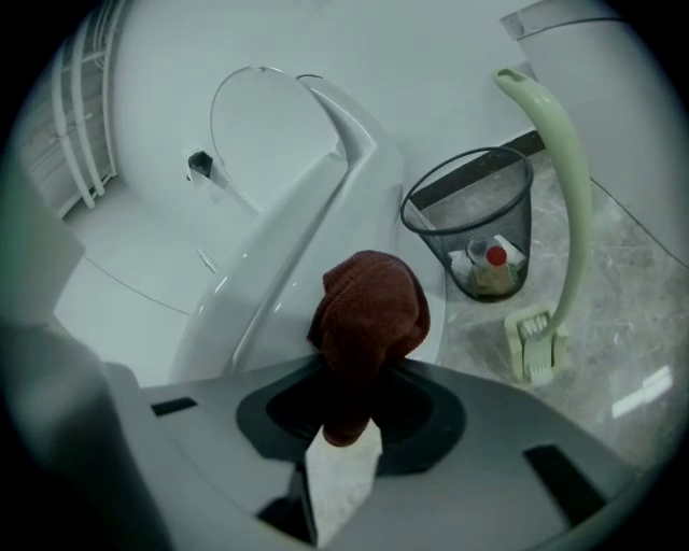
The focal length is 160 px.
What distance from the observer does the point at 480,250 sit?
0.312 m

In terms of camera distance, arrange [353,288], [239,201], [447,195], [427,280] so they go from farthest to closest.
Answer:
[239,201], [447,195], [427,280], [353,288]

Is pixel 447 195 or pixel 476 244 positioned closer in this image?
pixel 476 244

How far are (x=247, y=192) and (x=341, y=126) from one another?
0.344 meters

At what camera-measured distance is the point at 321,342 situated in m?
0.096

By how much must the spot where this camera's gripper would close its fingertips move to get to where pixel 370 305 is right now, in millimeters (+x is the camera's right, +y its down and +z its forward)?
(18, -36, -14)

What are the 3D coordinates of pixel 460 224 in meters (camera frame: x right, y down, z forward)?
(0.394, -0.187, 0.511)

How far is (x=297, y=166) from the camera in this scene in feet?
1.044

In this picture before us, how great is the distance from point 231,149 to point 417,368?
60.7cm

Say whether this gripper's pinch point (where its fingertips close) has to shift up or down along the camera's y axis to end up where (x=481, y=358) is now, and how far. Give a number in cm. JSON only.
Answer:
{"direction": "down", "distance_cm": 12.9}

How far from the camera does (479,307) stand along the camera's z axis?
0.340 metres

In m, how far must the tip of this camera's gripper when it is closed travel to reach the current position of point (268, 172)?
0.453

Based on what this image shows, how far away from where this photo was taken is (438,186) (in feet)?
1.969

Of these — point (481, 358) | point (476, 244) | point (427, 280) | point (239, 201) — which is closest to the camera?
point (481, 358)

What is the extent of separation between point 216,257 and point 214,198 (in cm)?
42.1

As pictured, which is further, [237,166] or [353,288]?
[237,166]

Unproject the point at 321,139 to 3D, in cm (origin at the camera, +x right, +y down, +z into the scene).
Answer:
(-5.9, -26.9, 26.2)

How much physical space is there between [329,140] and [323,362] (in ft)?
1.169

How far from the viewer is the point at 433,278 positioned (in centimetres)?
41.7

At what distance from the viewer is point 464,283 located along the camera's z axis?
35.6 cm

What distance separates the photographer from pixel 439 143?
1.542ft

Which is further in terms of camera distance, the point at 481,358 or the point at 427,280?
the point at 427,280

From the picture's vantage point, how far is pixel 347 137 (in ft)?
0.830

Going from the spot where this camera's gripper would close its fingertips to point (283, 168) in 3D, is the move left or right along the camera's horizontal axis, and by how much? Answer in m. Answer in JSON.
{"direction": "left", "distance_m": 0.156}

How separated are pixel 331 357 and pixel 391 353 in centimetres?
3.7

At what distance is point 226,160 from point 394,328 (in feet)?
2.007

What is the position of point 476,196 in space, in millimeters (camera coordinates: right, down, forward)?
(488, -311, 504)
